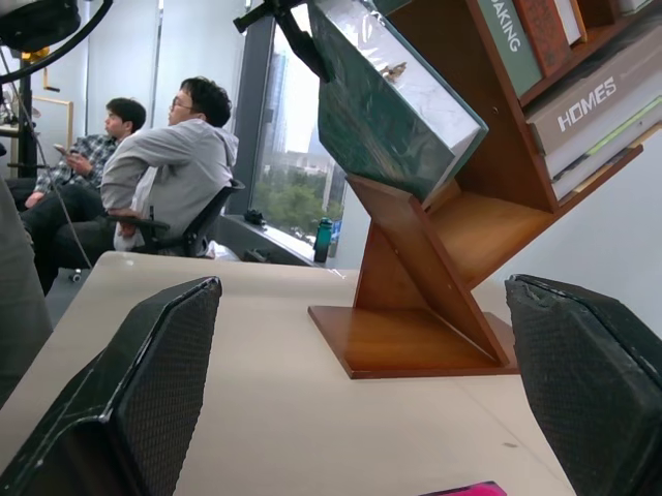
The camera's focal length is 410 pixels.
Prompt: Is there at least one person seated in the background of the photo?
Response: Yes, there are people seated in the background.

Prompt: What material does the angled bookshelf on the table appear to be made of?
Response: Brown wood

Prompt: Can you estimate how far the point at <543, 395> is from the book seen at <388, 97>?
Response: About 10.7 inches apart.

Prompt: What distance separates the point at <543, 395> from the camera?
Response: Close to 3.2 inches.

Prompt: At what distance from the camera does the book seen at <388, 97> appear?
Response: It's roughly 12.3 inches from the lens.

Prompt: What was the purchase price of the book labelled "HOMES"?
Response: The price of that book cannot be determined from the photo.

